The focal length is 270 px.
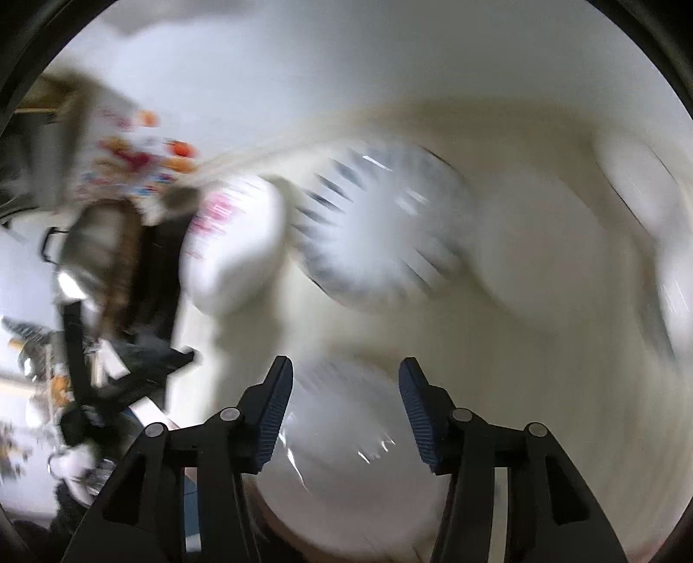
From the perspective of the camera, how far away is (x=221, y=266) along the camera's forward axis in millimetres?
359

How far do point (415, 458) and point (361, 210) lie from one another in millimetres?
242

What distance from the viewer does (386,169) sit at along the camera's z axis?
0.267 m

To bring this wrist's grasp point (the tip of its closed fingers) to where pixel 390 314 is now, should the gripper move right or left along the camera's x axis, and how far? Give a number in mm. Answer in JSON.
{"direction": "right", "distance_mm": 38}

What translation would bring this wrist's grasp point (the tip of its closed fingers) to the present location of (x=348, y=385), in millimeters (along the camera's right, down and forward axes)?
(2, 46, 104)

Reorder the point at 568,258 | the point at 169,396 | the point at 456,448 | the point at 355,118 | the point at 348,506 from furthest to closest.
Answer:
the point at 169,396 > the point at 355,118 > the point at 348,506 > the point at 568,258 > the point at 456,448

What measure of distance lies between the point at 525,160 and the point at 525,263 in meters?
0.112

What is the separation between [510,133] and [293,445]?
0.402 m

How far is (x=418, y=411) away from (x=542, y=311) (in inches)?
6.28

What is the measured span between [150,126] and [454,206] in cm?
46.8

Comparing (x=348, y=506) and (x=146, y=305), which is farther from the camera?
(x=146, y=305)

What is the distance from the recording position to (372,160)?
0.278m

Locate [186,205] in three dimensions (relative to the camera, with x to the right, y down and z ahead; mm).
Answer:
(-341, -190, 482)

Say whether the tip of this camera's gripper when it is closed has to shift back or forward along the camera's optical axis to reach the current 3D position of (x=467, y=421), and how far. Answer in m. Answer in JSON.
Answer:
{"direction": "back", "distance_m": 0.060}

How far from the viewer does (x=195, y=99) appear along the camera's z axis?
0.246 m

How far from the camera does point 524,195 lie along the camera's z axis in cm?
19.4

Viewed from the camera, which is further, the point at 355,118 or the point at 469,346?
the point at 355,118

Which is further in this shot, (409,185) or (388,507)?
(409,185)

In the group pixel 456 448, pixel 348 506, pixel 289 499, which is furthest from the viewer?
pixel 289 499

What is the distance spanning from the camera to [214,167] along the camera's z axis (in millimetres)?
405

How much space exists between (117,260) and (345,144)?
38.5 cm

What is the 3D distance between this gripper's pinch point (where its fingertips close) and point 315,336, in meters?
0.134

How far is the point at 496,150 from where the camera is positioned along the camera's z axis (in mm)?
213

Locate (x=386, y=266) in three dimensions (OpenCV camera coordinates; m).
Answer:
(0.038, -0.025, 0.243)

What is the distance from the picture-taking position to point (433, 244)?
22.7cm

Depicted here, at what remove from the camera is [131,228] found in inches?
13.52

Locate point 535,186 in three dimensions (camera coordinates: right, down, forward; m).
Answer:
(0.179, -0.101, 0.190)
